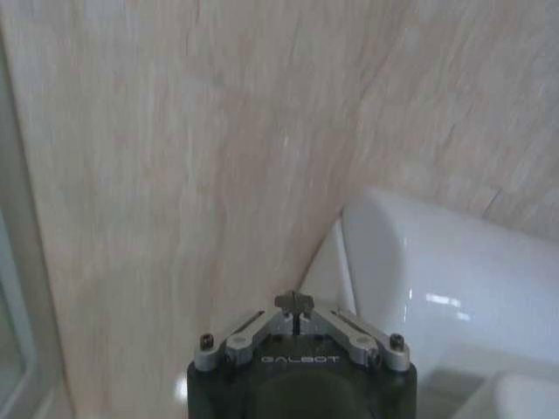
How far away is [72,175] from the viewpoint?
33.4cm

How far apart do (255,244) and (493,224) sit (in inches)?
11.42

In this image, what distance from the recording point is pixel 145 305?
0.45 metres

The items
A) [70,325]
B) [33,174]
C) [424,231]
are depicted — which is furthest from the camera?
[70,325]

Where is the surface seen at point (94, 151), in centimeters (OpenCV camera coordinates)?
(-21.1, -5.2, 32.0)

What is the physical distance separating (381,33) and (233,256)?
26.5 cm

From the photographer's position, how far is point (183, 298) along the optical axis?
434 millimetres

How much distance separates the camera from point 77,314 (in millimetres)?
451

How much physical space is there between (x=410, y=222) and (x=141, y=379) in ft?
1.73

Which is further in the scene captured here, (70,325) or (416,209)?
(70,325)

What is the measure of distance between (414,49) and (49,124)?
385mm

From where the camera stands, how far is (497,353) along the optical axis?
0.703 ft

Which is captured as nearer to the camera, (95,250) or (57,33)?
(57,33)

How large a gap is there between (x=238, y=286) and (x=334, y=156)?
0.656ft

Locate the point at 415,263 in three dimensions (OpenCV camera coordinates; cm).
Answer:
(10.5, 3.0, 22.1)

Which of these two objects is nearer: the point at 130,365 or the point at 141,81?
the point at 141,81

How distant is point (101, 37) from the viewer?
10.74 inches

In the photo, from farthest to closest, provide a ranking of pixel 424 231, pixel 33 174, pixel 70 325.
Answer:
pixel 70 325 > pixel 33 174 > pixel 424 231

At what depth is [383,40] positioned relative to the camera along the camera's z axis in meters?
0.28

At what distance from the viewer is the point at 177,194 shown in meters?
0.35

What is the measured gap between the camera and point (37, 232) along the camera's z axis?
1.234 ft

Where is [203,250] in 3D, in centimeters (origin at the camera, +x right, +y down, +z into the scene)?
(-10.5, 3.9, 38.7)

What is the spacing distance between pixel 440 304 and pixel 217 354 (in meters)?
0.17
